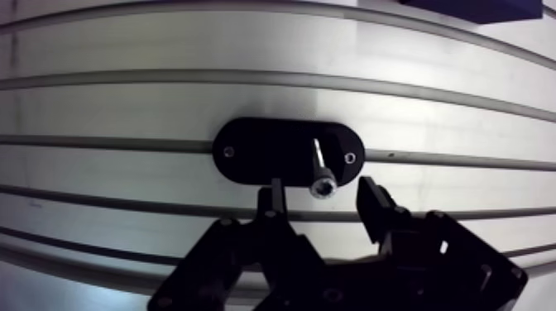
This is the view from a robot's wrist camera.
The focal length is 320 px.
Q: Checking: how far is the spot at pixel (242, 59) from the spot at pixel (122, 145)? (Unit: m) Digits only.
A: 0.111
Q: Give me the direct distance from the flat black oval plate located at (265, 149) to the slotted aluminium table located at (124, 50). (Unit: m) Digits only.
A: 0.122
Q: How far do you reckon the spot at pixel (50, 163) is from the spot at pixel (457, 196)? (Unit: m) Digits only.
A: 0.347
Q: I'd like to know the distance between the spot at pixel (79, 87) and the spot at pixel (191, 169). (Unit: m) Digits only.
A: 0.109
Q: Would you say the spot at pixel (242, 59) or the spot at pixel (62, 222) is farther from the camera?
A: spot at pixel (62, 222)
